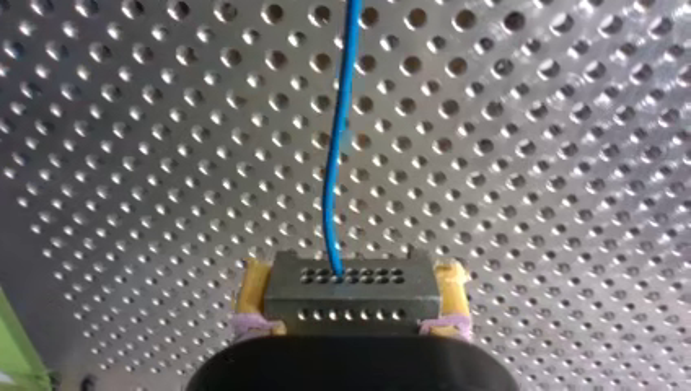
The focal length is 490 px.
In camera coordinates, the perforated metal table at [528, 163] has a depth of 24.3 cm.
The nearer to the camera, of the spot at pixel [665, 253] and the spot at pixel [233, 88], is the spot at pixel [233, 88].
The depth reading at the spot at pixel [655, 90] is 21.9 cm.
